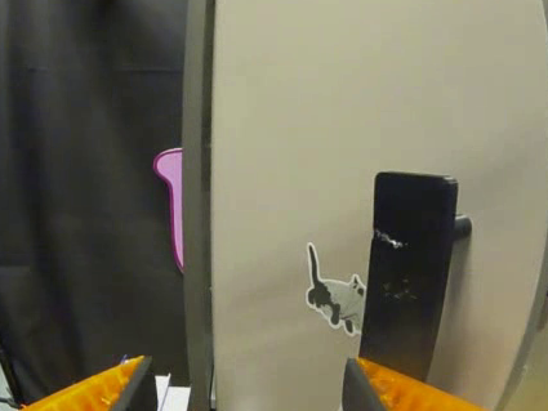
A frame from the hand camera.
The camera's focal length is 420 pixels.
Prompt: distance from camera to the surface at (240, 382)? Measure in inches.
Response: Around 12.0 inches.

Prompt: Farther one, the surface at (213, 175) or the surface at (128, 129)?
Response: The surface at (128, 129) is further.

Prompt: Could you work out the distance between the surface at (240, 382) and the surface at (65, 41)? Measure in inches.
Response: Looks like 24.8 inches.

Prompt: Distance from camera to the surface at (237, 174) minus distance to the surface at (433, 397): what is it? Measure in inches.
Response: It's 6.7 inches deeper.

Prompt: In this photo, does the surface at (65, 41) lie less than 49 inches from the point the shot was taken from? Reply YES or NO.
Response: YES

Prompt: Distance of the surface at (165, 356) from camera < 60 inches? Reply YES or NO.
Response: YES

